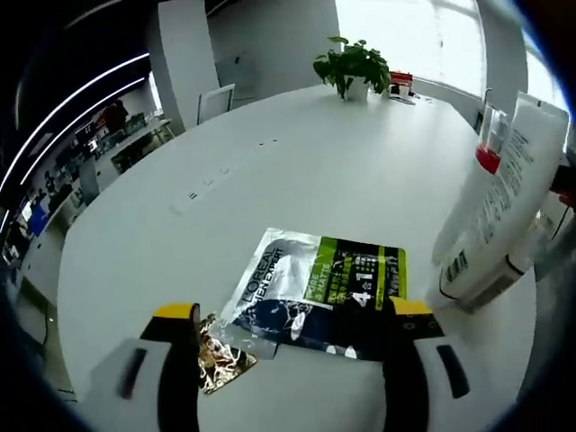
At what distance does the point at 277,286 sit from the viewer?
0.169 meters

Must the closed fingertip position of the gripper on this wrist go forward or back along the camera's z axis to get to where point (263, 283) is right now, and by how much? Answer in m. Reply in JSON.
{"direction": "forward", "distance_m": 0.048}

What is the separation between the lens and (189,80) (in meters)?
1.780

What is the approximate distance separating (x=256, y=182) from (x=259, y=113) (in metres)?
0.519

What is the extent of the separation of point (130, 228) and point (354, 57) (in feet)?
3.138

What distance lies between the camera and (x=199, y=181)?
0.340 meters

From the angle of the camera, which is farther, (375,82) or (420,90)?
(420,90)

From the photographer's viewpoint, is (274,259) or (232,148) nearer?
(274,259)

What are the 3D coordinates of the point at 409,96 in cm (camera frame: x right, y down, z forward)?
(80.8, -81.8, 93.2)

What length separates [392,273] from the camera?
0.161 meters

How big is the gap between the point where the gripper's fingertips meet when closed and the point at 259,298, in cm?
5.3

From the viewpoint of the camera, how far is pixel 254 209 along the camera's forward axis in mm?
257

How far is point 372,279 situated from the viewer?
0.161 m

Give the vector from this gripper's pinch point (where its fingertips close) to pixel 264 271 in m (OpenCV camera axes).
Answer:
(-0.025, 0.005, 0.058)

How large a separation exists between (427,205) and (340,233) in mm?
143

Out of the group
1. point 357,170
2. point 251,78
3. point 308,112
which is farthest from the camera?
point 251,78

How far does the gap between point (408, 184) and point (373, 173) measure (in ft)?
0.202

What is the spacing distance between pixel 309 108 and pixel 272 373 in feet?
2.516

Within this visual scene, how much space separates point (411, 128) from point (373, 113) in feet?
0.528

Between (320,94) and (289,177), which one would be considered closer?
(289,177)

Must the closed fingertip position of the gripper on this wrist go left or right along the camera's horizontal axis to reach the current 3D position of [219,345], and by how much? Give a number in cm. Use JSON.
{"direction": "left", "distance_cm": 6.3}

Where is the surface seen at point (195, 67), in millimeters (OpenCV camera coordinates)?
(-1309, -2008, 1748)

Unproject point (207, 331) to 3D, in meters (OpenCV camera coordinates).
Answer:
(-0.080, 0.110, 0.142)

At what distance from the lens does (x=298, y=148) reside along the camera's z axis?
37.9 cm

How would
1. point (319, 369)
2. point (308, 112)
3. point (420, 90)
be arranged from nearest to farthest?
point (319, 369)
point (308, 112)
point (420, 90)

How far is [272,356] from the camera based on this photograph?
0.124 m

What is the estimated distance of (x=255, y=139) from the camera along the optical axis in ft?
1.471
